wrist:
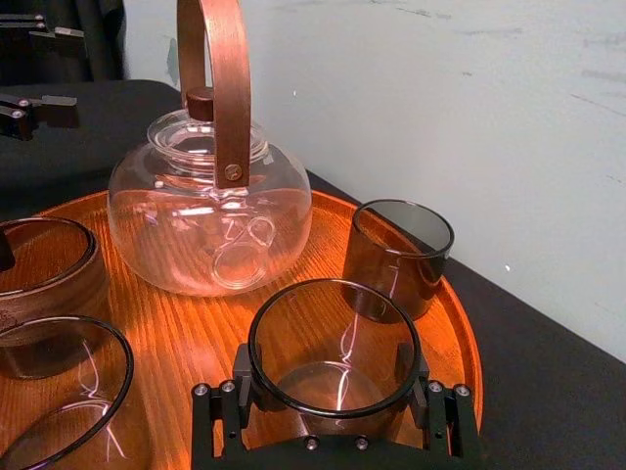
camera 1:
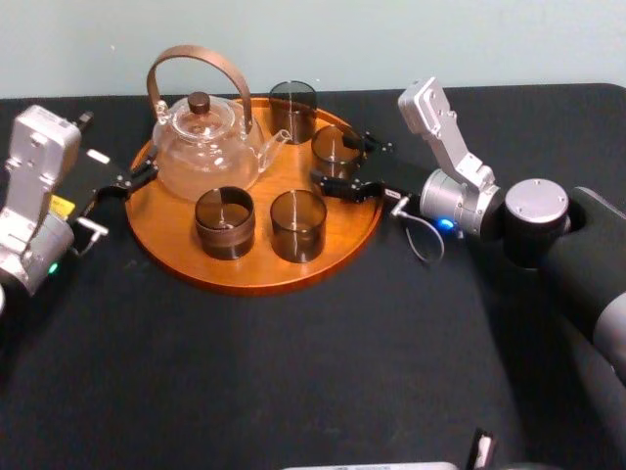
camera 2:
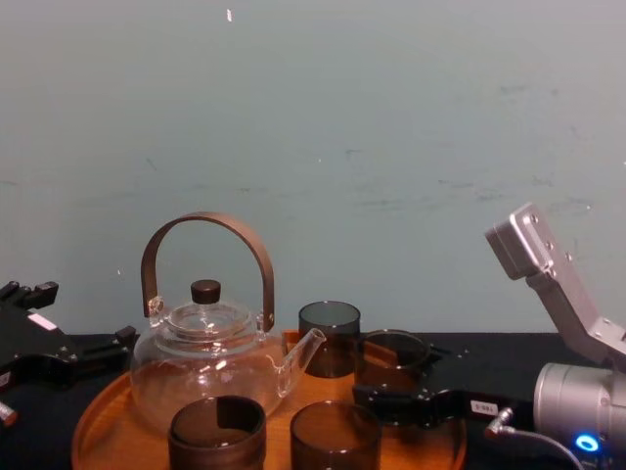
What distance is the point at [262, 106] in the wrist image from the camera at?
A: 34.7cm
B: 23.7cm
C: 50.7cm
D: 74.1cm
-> C
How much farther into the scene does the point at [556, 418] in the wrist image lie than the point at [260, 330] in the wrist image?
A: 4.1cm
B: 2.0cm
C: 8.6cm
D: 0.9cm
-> A
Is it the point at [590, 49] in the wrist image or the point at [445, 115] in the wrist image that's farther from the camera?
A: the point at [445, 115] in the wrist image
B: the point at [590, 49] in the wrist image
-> A
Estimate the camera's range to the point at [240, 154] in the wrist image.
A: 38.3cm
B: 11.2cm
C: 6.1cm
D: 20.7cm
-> D
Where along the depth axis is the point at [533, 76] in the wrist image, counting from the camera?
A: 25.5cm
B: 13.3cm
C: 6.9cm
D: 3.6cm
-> A
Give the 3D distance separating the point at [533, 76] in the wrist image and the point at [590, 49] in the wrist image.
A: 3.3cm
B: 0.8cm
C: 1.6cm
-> A
